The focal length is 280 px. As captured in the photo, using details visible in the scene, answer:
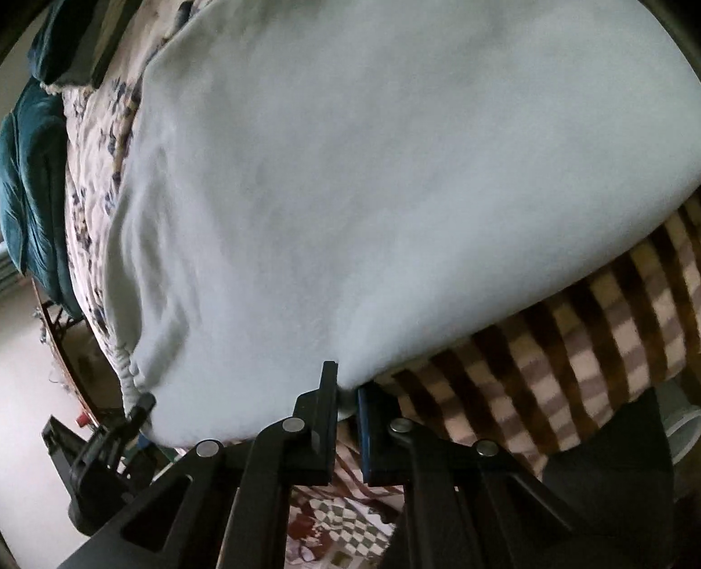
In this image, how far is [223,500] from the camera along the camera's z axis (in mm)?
49

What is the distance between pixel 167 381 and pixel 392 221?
0.750 feet

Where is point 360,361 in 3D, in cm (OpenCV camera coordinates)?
(0.4, 2.9, 10.1)

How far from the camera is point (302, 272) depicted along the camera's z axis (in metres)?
0.120

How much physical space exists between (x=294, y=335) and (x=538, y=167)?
0.398ft

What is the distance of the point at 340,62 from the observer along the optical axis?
3.44 inches

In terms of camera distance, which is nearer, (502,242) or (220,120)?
(502,242)

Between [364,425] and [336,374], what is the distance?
29 millimetres

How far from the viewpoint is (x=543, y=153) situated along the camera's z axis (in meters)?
0.065

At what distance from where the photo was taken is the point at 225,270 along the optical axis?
138 mm

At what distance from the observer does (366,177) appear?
0.329 ft

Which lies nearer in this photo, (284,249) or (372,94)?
(372,94)

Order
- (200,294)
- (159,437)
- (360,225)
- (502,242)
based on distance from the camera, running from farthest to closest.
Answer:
(159,437)
(200,294)
(360,225)
(502,242)

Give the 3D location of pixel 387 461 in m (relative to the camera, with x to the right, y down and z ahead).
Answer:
(0.010, 0.045, 0.060)

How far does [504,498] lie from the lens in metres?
0.041

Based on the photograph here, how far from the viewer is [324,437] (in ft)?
0.224

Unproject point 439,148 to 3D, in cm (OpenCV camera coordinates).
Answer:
(3.1, -4.8, 8.6)

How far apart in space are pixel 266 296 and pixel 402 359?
0.072 m

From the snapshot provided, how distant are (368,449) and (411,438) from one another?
12 mm

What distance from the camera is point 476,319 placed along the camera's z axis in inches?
3.30

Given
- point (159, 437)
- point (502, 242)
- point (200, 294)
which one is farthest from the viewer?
point (159, 437)

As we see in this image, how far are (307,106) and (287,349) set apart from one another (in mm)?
112

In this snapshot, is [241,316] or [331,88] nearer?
[331,88]
